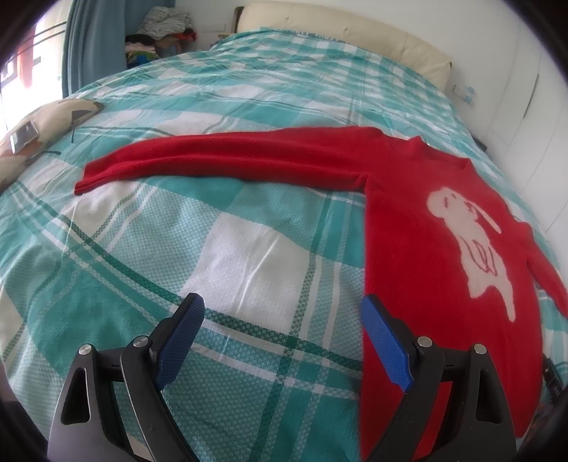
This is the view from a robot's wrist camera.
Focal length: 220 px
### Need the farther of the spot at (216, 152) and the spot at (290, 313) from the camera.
spot at (216, 152)

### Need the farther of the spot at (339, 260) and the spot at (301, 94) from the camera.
spot at (301, 94)

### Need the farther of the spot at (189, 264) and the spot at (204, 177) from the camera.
spot at (204, 177)

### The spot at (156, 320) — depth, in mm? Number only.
111

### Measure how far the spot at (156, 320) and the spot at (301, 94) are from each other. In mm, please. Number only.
460

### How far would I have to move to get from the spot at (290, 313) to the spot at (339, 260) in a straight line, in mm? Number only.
63

